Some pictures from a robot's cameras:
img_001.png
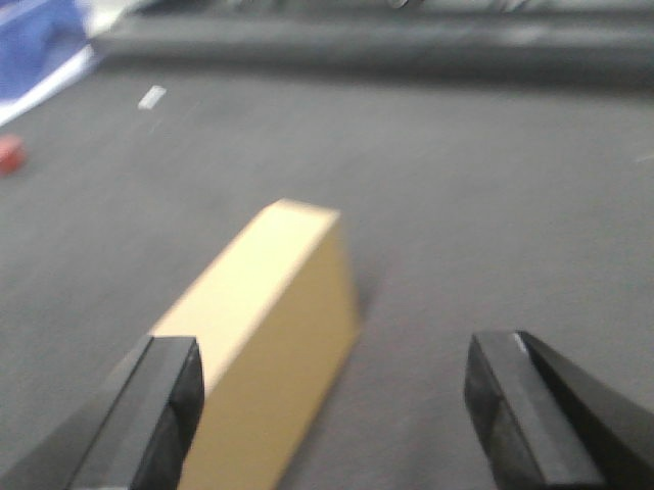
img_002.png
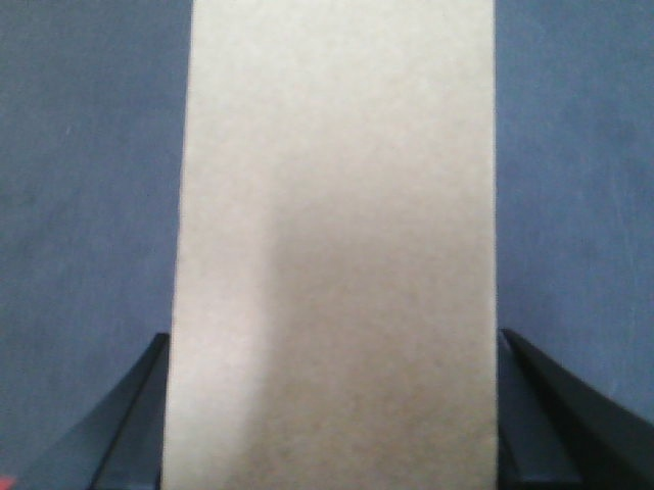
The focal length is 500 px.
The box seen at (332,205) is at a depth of 3.3 inches.
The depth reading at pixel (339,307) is 3.2 inches.
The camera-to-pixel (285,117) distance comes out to 3.3 inches.
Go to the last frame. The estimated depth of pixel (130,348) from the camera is 13.2 inches.
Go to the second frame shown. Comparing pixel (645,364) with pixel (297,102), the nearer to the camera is pixel (297,102).
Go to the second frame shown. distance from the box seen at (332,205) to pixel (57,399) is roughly 12.6 inches
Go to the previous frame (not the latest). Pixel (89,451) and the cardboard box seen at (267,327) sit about 9.7 inches from each other.
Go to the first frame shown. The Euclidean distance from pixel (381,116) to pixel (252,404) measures 23.1 inches.
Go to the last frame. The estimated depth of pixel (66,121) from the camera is 15.3 inches.
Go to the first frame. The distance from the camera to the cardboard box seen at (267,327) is 12.9 inches.
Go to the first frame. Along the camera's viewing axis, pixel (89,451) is 3.2 inches out.
